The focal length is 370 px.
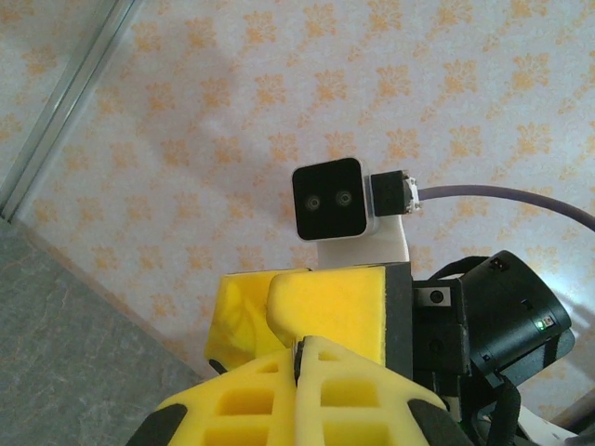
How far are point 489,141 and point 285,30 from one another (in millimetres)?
353

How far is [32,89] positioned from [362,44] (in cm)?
51.5

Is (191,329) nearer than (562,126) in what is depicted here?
No

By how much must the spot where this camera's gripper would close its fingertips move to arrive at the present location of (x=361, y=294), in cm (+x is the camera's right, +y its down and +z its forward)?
(1.9, -1.3, 1.7)

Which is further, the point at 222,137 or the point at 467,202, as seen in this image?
the point at 222,137

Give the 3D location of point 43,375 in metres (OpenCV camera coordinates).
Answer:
(-0.328, 0.200, 0.476)

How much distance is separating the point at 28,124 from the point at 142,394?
48.0 centimetres

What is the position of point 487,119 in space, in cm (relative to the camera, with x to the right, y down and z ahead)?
(29.0, -15.6, 54.1)

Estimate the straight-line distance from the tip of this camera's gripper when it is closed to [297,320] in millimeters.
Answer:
13

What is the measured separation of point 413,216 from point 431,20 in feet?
0.952

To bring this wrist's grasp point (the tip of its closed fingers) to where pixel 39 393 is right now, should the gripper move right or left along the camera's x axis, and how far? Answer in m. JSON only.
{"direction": "left", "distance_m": 0.320}

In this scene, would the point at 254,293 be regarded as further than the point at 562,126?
No

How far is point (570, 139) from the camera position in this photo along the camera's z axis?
1.737 feet

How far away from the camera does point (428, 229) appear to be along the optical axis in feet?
1.937

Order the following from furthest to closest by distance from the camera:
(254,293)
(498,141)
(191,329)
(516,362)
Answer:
(191,329)
(498,141)
(516,362)
(254,293)

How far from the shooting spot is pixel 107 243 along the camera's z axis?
68.1 cm

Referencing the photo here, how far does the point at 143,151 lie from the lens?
2.079 feet

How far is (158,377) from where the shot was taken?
0.593 metres

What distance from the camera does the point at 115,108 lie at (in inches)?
24.56

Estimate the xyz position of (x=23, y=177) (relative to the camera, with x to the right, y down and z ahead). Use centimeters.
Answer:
(-48.2, -8.2, 64.8)

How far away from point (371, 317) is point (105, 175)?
66.3 centimetres

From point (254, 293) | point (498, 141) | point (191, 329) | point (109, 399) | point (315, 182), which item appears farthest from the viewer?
point (191, 329)

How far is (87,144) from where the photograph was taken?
645mm

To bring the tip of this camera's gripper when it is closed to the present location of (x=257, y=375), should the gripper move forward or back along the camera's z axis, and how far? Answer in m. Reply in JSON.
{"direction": "back", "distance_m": 0.020}

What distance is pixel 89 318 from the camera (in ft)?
1.956

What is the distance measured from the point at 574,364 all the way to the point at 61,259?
931 mm

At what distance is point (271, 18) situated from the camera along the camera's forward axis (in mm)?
559
